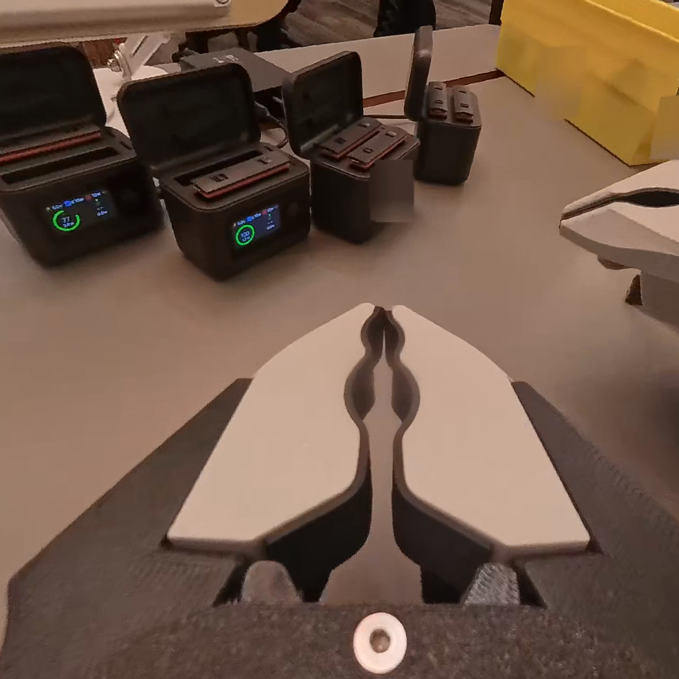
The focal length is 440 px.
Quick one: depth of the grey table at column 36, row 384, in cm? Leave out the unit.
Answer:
21.8
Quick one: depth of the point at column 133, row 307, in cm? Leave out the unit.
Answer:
25.2
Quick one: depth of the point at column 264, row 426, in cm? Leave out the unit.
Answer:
8.5
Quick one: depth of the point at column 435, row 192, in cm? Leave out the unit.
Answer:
34.6
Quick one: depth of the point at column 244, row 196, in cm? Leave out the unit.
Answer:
23.9
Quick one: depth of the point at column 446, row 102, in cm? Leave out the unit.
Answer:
32.5
